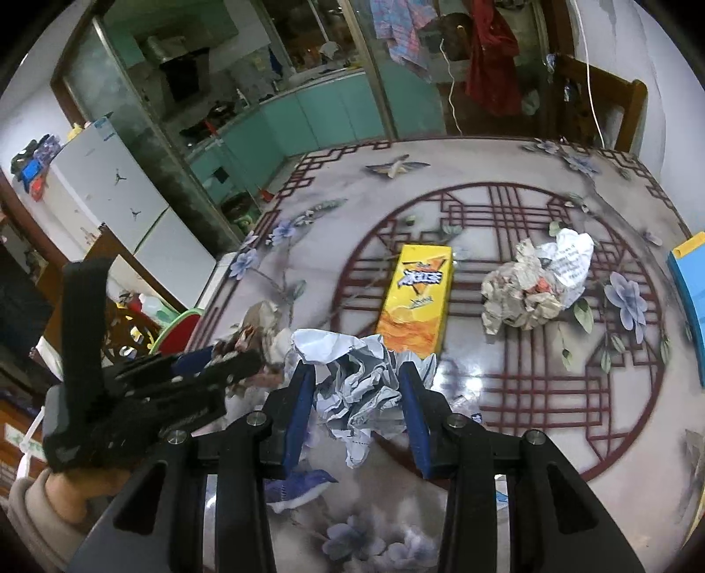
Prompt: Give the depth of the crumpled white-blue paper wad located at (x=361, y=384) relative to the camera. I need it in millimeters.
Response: approximately 112 mm

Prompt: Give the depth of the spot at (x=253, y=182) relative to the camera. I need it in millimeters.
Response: approximately 1933 mm

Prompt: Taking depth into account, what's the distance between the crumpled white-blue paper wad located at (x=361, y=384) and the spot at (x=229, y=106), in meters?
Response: approximately 2.850 m

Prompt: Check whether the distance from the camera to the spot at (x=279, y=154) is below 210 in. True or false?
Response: true

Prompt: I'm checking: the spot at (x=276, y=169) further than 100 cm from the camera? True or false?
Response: true

